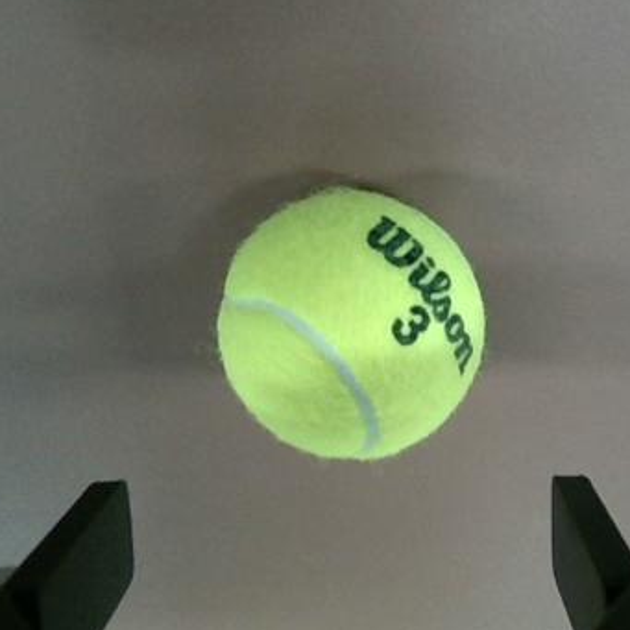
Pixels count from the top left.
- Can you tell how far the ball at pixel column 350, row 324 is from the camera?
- About 159 mm
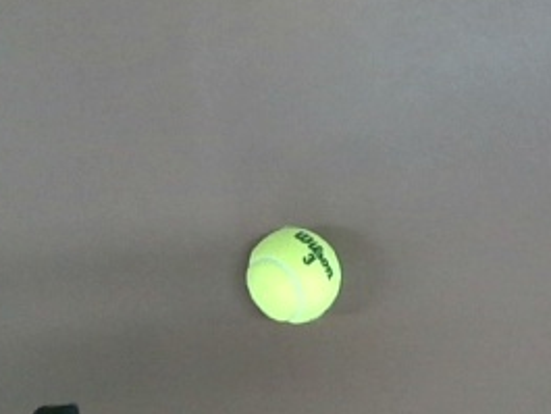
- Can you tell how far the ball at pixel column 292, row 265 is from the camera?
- About 560 mm
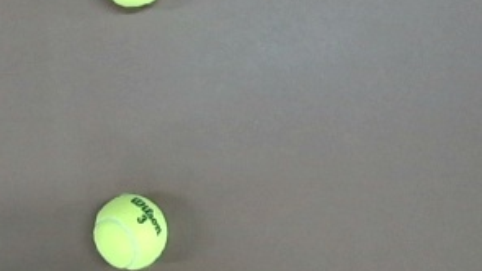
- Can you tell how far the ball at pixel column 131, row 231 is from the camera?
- About 562 mm
